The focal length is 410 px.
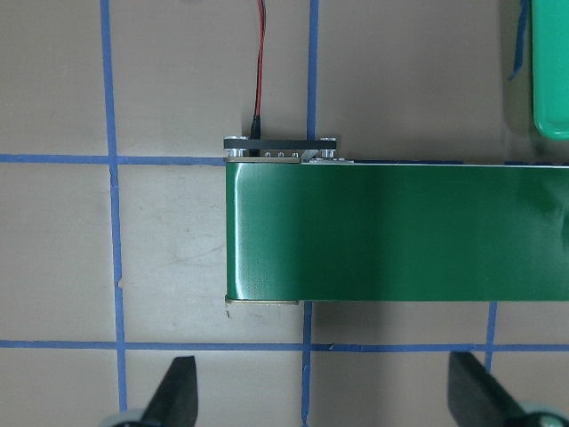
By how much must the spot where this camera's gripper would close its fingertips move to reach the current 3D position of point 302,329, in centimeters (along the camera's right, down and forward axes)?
(0.8, 9.0, 37.3)

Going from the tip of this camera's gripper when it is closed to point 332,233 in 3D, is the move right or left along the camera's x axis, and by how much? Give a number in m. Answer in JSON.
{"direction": "right", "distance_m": 0.037}

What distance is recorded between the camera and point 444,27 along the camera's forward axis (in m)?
0.48

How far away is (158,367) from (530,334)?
0.49 meters

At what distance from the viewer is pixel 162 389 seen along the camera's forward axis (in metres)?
0.12

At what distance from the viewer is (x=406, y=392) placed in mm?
548

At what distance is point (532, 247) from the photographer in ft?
1.48

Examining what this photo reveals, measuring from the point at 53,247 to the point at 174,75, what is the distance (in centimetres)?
26.0

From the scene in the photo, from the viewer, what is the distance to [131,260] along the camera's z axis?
1.691ft

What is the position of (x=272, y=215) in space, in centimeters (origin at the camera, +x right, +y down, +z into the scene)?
(-1.5, 0.1, 43.8)

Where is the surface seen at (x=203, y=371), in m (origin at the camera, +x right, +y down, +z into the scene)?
(-0.109, 0.204, 0.539)

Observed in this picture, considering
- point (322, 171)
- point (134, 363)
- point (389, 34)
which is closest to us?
point (322, 171)

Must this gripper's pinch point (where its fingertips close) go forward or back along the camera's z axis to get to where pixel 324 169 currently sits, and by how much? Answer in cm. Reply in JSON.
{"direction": "forward", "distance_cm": 27.2}

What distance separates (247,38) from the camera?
0.48m

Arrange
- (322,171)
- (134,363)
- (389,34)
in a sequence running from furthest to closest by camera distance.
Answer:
(134,363) > (389,34) > (322,171)

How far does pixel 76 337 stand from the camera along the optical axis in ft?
1.74

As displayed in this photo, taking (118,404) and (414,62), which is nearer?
(414,62)

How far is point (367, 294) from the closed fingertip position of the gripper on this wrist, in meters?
0.30

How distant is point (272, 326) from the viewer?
53.1cm

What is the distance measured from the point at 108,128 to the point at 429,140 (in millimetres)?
386

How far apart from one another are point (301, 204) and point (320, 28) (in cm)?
21.0

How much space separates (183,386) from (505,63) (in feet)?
1.70

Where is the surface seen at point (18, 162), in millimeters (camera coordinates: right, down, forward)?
(-324, -64, 495)

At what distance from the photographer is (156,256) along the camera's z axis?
1.691ft

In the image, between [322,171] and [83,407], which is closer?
[322,171]

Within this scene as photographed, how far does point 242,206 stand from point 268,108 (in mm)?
133

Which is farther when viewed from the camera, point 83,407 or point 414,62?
point 83,407
